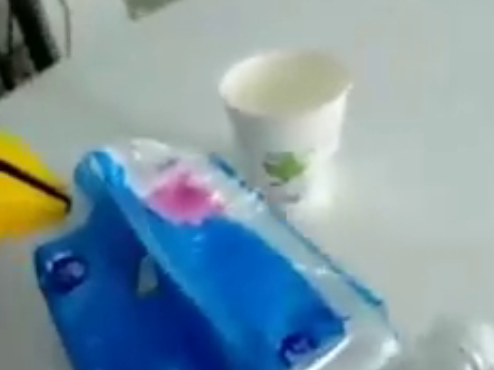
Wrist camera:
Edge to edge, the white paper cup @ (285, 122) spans 0.060 metres.
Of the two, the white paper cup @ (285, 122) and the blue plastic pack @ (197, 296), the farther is the white paper cup.
